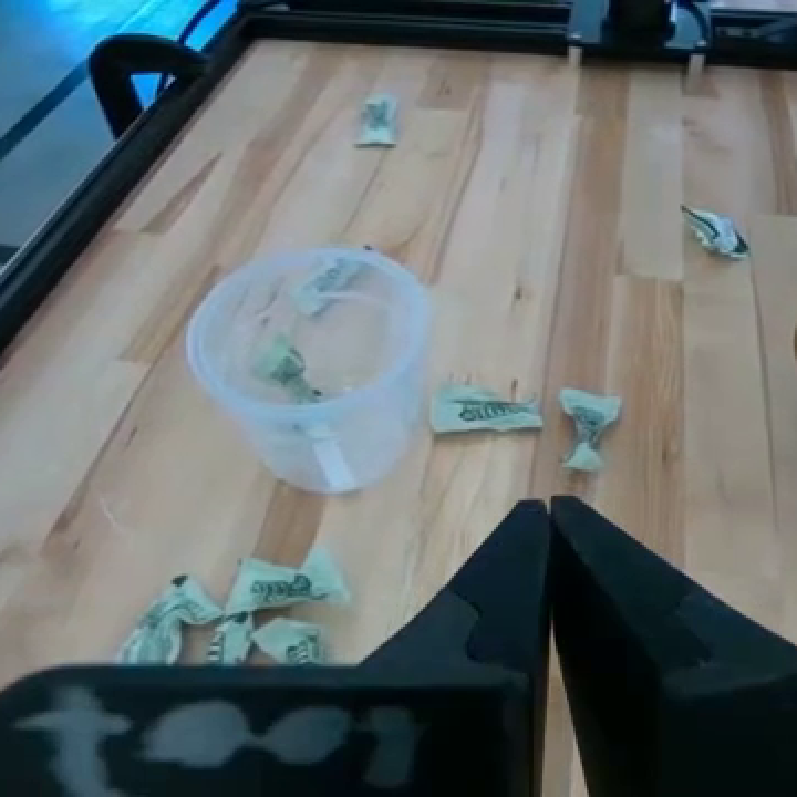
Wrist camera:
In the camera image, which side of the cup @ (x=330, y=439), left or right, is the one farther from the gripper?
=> Left
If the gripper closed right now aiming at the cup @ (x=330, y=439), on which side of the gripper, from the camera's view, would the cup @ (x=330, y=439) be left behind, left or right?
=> Left
